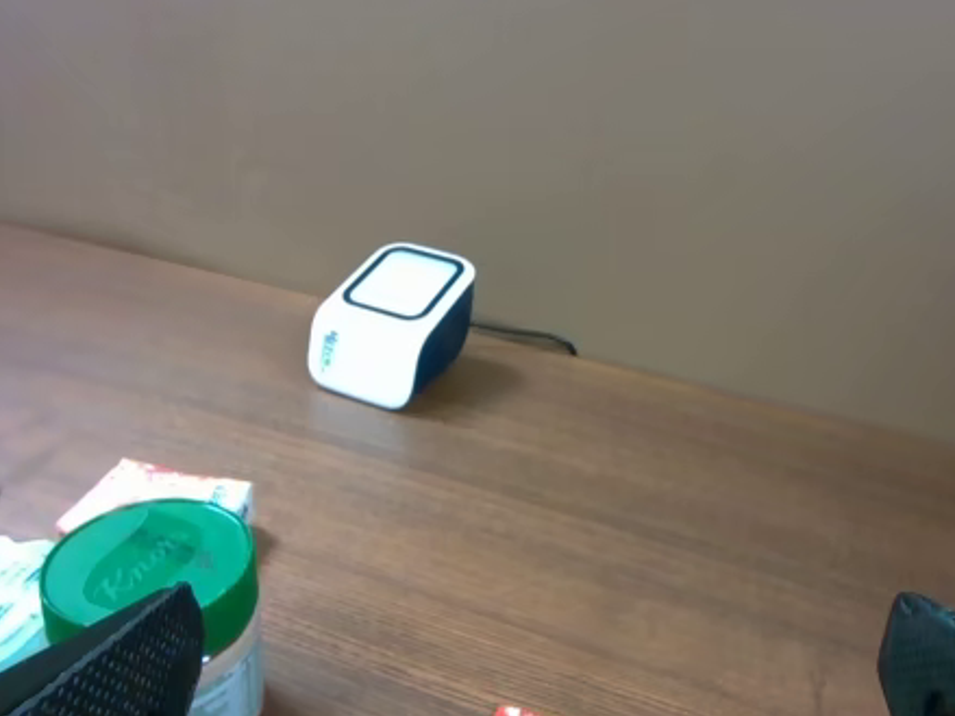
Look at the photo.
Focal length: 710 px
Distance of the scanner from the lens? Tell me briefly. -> Its depth is about 0.51 m.
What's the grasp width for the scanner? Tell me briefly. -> It's about 0.10 m across.
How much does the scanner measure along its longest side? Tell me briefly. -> About 0.15 m.
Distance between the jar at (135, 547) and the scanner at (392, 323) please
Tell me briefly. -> It's about 0.29 m.
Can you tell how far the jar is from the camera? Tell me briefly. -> 0.24 m from the camera.
